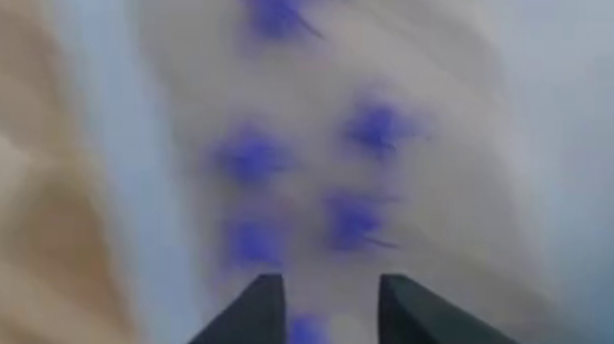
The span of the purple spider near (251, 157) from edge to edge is 20 mm.
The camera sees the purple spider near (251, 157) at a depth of 214 mm.
